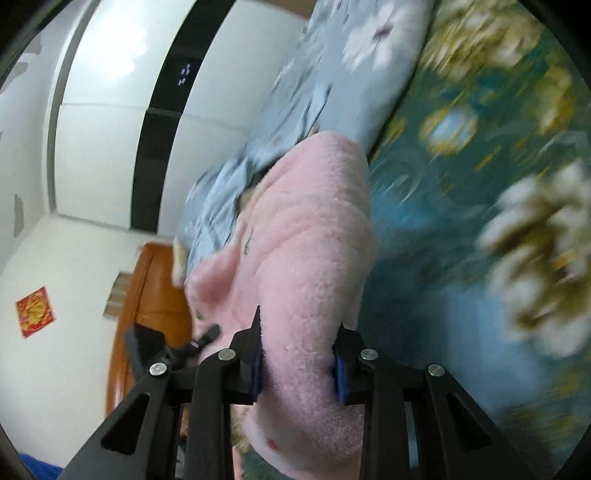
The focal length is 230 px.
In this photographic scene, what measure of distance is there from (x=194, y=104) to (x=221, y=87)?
0.21 metres

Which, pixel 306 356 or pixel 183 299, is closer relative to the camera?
pixel 306 356

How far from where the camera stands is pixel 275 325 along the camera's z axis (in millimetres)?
88

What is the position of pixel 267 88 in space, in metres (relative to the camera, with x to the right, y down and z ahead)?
(-0.182, -1.114, 1.222)

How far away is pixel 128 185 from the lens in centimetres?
137.9

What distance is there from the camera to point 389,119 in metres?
0.27

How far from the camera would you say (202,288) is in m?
0.22

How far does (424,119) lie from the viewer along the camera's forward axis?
0.676 feet

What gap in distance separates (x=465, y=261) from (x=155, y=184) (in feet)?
6.09

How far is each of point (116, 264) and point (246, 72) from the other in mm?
1666

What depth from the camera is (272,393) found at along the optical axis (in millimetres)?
77

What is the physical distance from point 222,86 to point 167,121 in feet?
1.46

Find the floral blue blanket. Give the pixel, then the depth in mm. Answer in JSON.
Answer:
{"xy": [425, 303], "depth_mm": 183}

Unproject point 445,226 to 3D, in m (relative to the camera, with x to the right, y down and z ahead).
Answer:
(0.143, -0.026, 0.179)

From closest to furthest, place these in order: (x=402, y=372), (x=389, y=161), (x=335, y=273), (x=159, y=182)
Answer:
(x=402, y=372) → (x=335, y=273) → (x=389, y=161) → (x=159, y=182)

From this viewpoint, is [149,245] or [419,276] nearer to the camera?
[419,276]

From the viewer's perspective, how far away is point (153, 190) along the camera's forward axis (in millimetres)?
1473

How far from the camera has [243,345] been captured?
0.277 feet
